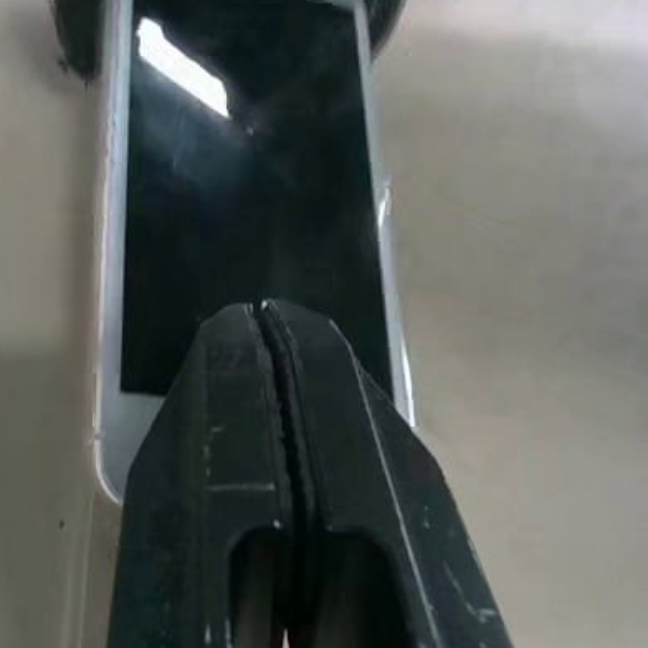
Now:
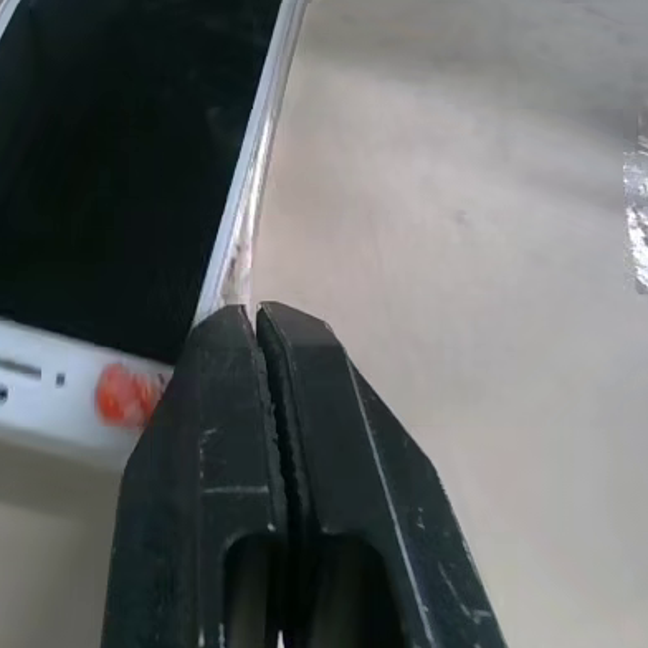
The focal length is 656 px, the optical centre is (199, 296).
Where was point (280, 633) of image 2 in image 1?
on the gripper
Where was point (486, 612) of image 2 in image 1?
on the gripper
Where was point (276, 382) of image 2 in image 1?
on the gripper
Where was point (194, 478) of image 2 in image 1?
on the gripper
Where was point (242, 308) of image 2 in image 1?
on the gripper
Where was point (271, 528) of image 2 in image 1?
on the gripper
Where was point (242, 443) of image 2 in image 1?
on the gripper
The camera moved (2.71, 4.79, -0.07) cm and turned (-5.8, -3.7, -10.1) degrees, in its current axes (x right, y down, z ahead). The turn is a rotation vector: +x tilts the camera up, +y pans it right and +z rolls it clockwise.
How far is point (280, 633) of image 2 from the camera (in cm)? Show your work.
Same point in image 1: it moves with the camera, so can't triangulate
Depth: about 6.4 cm
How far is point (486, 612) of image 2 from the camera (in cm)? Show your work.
Same point in image 1: it moves with the camera, so can't triangulate
Depth: about 5.3 cm
